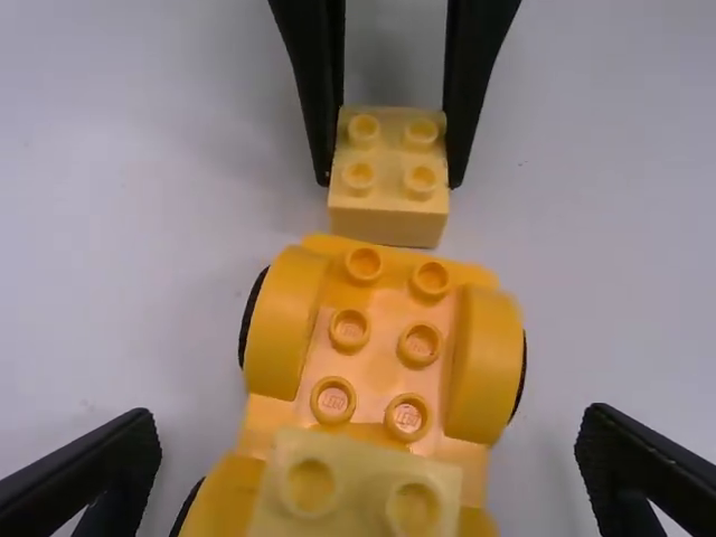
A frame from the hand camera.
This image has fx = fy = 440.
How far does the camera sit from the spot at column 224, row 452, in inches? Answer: About 4.2 inches.
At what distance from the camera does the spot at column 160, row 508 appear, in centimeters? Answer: 10.0 centimeters from the camera.
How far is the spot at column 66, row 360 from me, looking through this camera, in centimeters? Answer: Around 11.2 centimeters.
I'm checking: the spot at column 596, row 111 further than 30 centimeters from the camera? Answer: No.
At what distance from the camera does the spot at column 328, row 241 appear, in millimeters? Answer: Close to 108 millimeters.
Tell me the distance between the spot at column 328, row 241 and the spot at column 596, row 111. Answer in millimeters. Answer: approx 123 millimeters
